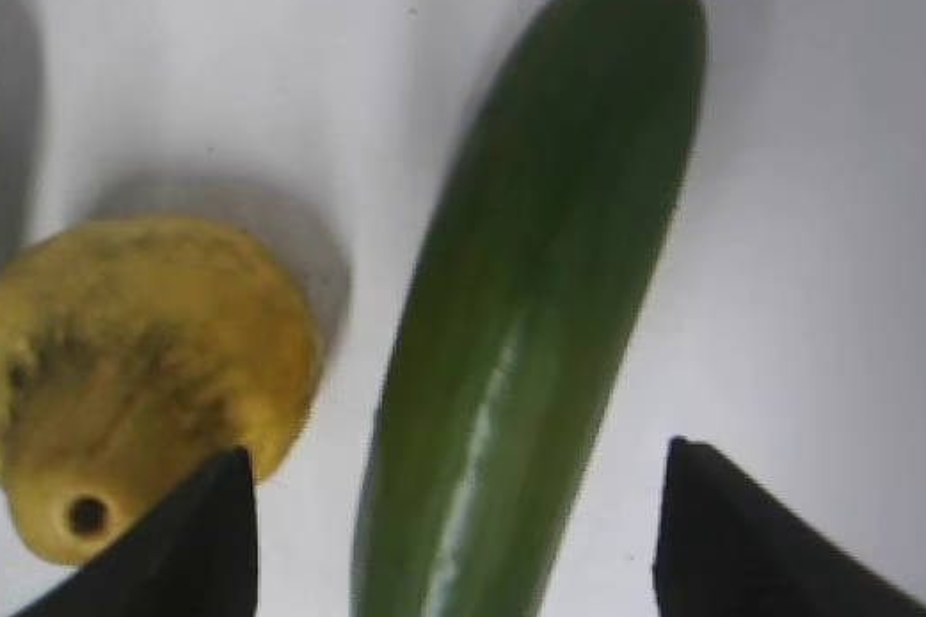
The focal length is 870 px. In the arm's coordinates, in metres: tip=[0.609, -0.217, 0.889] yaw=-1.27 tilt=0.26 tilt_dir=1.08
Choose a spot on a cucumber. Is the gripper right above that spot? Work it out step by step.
Cucumber: pixel (532, 329)
Where the gripper would land: (501, 376)
Offset right in the picture ≈ 0.005 m
Offset up in the picture ≈ 0.010 m
Picture right, in the arm's axes = (cos(yaw), sin(yaw)) = (cos(-1.27), sin(-1.27)) = (0.296, -0.955)
Picture up, in the arm's axes = (-sin(yaw), cos(yaw)) = (0.955, 0.296)
Move = offset right × picture right + offset up × picture up = 0.005 × (0.296, -0.955) + 0.010 × (0.955, 0.296) = (0.011, -0.002) m
Goal = tip + move = (0.609, -0.217) + (0.011, -0.002) = (0.620, -0.219) m
Length of the move = √(0.011² + (-0.002)²) = 0.011 m
Lined up (within 0.02 m)? 0.011 < 0.02, so yes
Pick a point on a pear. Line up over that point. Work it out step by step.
Pear: pixel (143, 374)
Where the gripper would land: (501, 376)
Offset right in the picture ≈ -0.065 m
Offset up in the picture ≈ 0.004 m
Picture right, in the arm's axes = (cos(yaw), sin(yaw)) = (cos(-1.27), sin(-1.27)) = (0.296, -0.955)
Picture up, in the arm's axes = (-sin(yaw), cos(yaw)) = (0.955, 0.296)
Move = offset right × picture right + offset up × picture up = -0.065 × (0.296, -0.955) + 0.004 × (0.955, 0.296) = (-0.015, 0.063) m
Goal = tip + move = (0.609, -0.217) + (-0.015, 0.063) = (0.594, -0.154) m
Length of the move = √((-0.015)² + 0.063²) = 0.065 m
Lined up to begin with (within 0.02 m)? 0.065 ≥ 0.02, so no
